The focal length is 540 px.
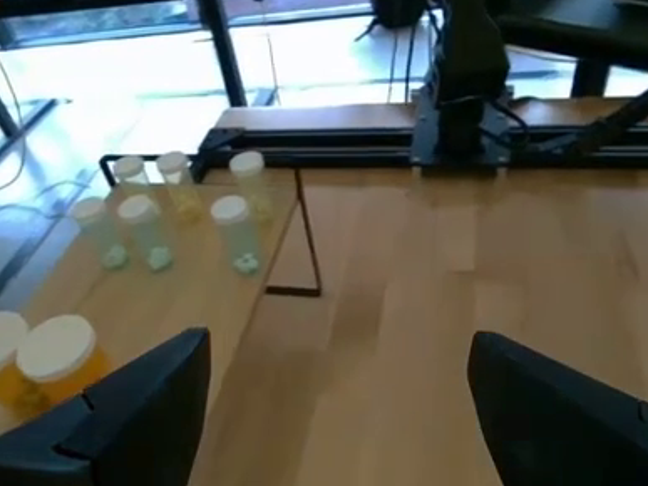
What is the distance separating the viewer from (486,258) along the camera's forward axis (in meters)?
0.61

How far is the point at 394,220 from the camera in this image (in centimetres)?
68.5

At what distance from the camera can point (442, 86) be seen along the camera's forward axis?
0.66 m

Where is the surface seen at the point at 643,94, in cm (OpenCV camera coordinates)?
(37.0, -17.2, 65.5)

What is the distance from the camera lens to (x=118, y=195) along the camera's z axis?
1.644 ft

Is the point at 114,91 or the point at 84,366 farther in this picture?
the point at 114,91

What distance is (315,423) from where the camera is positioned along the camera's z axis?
0.49 meters

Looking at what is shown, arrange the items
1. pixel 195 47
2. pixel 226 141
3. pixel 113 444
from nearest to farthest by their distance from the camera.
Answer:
pixel 113 444, pixel 226 141, pixel 195 47

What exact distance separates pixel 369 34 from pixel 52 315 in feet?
10.62

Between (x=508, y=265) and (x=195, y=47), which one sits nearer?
(x=508, y=265)

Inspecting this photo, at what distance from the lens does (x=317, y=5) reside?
348.0 cm

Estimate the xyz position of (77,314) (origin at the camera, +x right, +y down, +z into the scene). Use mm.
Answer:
(-196, 56, 417)

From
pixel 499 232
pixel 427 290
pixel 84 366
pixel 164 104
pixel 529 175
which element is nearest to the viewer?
pixel 84 366

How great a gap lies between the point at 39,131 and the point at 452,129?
110.66 inches

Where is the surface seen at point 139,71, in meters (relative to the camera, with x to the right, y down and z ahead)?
(-1.135, -1.054, 3.307)

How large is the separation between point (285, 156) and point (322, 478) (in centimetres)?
48.0

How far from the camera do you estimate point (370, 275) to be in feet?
2.02

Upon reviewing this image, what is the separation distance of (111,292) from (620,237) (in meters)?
0.53

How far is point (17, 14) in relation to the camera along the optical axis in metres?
2.04

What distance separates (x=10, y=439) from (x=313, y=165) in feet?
2.43

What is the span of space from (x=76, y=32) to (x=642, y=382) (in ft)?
13.26

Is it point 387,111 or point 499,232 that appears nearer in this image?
point 499,232

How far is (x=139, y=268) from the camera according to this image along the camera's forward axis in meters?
0.45
